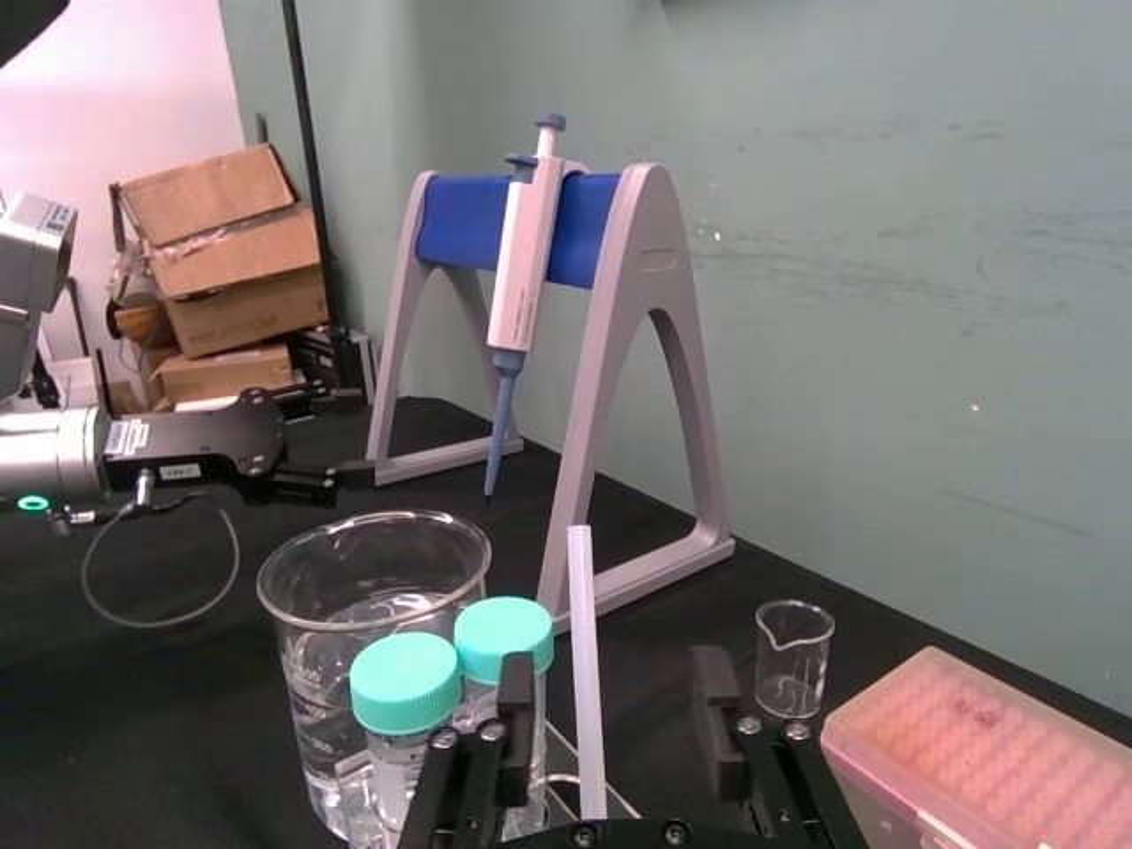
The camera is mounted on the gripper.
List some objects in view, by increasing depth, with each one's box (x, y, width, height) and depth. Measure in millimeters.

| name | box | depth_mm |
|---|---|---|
| vial with turquoise cap | [350, 633, 112, 216] | 211 |
| vial with turquoise cap | [455, 596, 99, 244] | 236 |
| pink pipette tip box | [821, 647, 311, 202] | 274 |
| small glass beaker | [256, 511, 236, 327] | 323 |
| small glass beaker | [755, 600, 80, 118] | 371 |
| pipette stand | [368, 164, 366, 462] | 384 |
| white pipette | [485, 113, 100, 391] | 421 |
| cardboard box | [111, 145, 216, 212] | 1667 |
| cardboard box | [154, 345, 138, 60] | 1681 |

